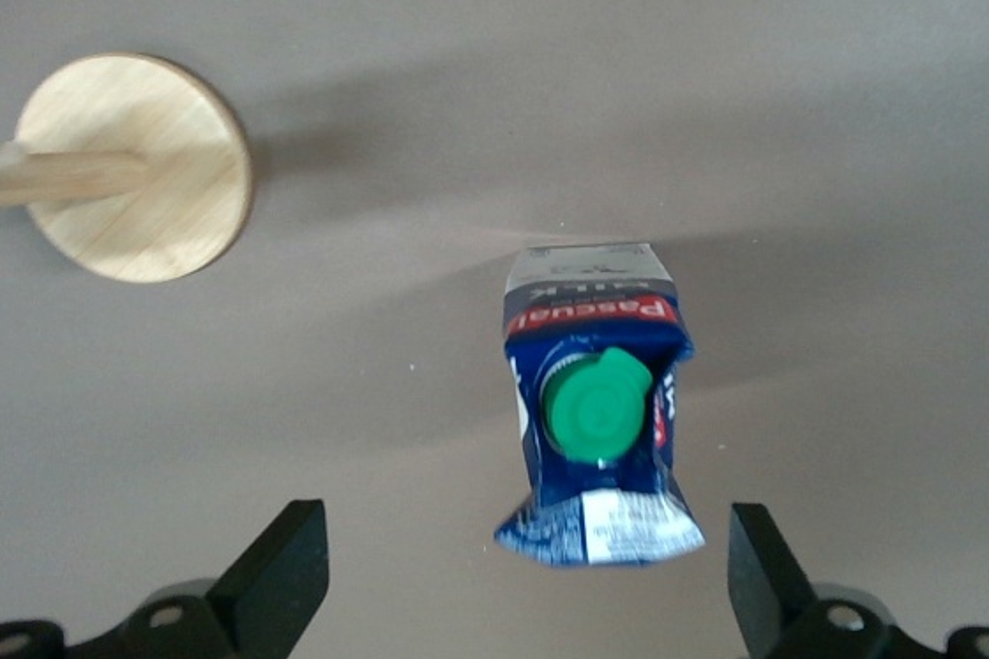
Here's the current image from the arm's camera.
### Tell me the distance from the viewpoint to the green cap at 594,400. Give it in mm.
204mm

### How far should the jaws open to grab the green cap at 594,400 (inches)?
1.3in

